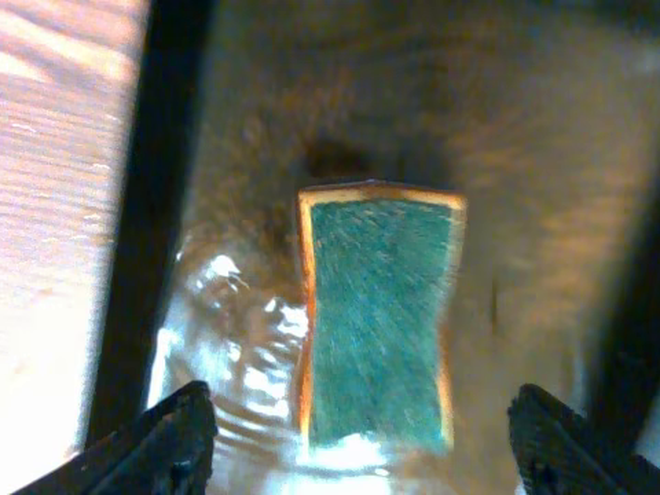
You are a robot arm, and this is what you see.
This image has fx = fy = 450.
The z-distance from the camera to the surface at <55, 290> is eighteen centimetres.
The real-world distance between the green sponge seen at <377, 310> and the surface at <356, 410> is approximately four centimetres.
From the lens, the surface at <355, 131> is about sixteen centimetres away.
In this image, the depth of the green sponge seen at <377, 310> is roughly fourteen centimetres.
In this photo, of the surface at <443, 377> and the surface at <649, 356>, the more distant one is the surface at <649, 356>.
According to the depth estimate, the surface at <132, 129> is sixteen centimetres from the camera.
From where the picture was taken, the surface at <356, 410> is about fifteen centimetres away.
